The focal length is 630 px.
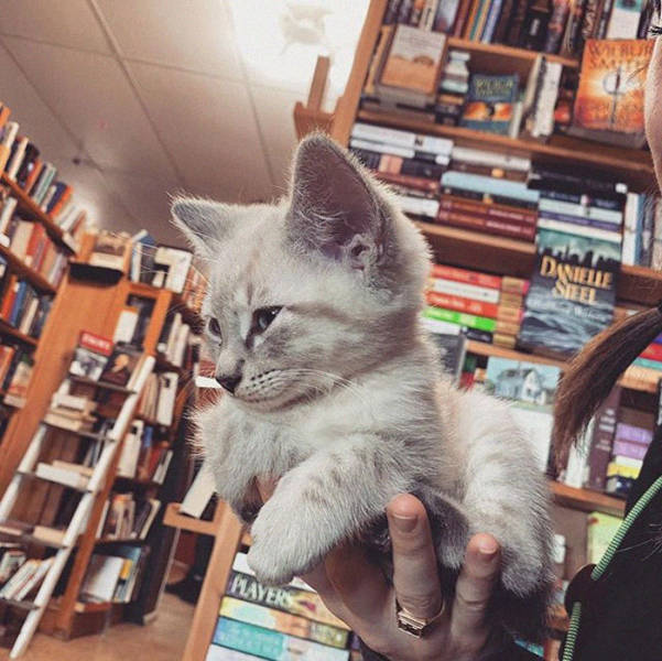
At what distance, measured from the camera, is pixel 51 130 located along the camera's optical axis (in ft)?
15.7

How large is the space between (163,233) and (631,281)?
2.26 meters

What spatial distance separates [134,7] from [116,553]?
3.31 metres

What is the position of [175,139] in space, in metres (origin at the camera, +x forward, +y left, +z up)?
(4.71, 1.16, 1.43)

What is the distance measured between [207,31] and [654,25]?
3.26m

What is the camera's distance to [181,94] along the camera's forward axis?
4207 mm

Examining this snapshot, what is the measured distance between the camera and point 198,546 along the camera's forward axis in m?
5.13

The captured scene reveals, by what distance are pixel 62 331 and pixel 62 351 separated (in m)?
0.14

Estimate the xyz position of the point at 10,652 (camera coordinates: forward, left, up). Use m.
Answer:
(3.02, 1.53, -1.54)

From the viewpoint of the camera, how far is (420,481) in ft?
2.13

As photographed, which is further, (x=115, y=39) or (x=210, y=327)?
(x=115, y=39)

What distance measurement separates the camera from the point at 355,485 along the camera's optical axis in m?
0.60

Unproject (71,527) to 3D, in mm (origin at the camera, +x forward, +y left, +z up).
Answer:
(3215, 1323, -1001)

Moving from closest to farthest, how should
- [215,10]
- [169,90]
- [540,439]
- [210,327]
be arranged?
[210,327]
[540,439]
[215,10]
[169,90]

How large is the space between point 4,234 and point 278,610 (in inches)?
115

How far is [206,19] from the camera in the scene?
11.6ft

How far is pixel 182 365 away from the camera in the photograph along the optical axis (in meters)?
4.71

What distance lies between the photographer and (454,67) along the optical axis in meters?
2.18

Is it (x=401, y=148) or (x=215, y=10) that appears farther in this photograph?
(x=215, y=10)

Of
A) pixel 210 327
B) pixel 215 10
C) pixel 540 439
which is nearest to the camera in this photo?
pixel 210 327

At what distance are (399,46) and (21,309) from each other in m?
2.94

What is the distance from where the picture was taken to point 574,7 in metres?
2.28

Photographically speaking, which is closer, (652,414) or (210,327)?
(210,327)
